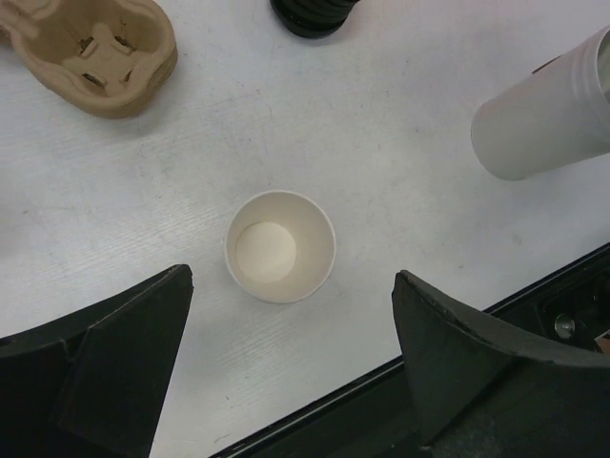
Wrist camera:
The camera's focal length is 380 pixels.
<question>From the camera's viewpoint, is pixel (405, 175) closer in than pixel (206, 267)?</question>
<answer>no</answer>
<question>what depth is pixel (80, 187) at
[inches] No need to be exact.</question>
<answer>13 inches</answer>
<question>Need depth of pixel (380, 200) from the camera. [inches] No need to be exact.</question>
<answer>16 inches</answer>
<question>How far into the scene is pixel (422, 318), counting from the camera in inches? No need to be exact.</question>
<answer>4 inches</answer>
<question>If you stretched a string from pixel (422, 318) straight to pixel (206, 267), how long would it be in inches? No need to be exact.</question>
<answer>11 inches</answer>
